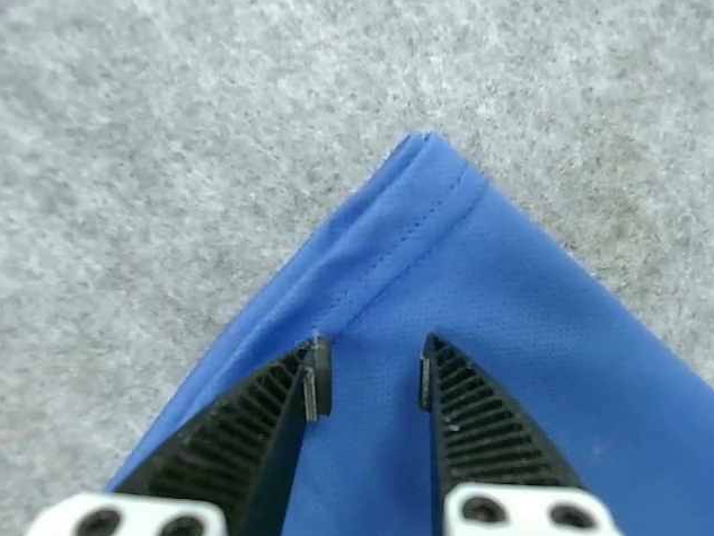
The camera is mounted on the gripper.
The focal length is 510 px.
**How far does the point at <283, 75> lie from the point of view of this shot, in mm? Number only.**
132

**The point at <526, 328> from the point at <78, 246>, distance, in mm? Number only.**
114

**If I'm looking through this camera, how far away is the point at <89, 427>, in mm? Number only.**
126

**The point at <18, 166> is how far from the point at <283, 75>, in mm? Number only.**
68

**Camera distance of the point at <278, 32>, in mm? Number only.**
131

